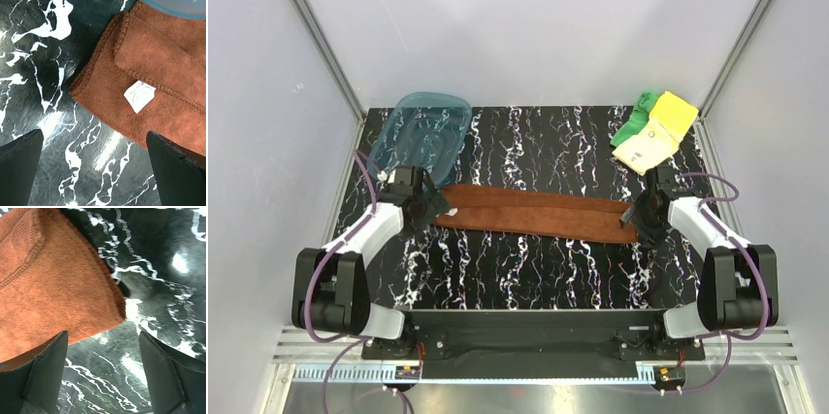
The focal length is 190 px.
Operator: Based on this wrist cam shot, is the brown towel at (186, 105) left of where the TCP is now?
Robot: No
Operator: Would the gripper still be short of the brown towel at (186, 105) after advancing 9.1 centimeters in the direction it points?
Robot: No
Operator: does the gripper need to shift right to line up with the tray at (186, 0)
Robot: Yes
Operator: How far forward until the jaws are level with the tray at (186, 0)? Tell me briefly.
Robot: The tray at (186, 0): 3.1 centimeters.
